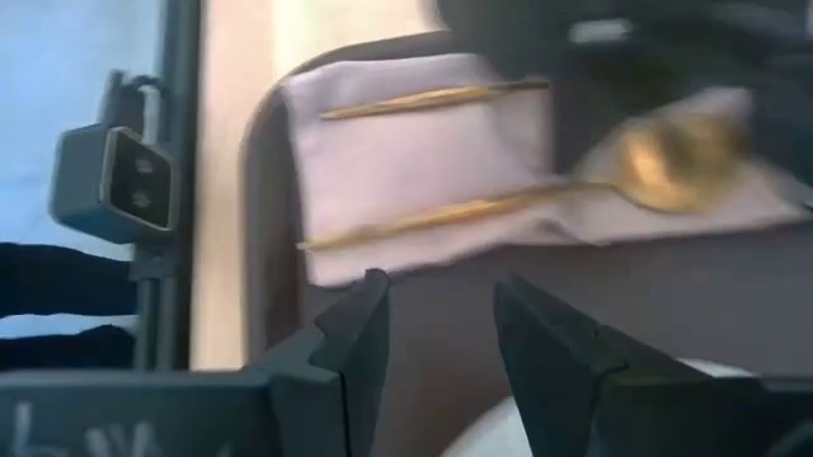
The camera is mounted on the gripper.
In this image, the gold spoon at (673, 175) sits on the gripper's right.
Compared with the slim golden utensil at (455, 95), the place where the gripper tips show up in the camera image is lower.
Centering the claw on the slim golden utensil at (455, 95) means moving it 0.02 meters right and 0.05 meters up.
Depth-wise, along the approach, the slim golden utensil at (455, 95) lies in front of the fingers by 0.13 meters.
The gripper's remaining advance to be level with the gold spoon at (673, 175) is 0.09 meters.
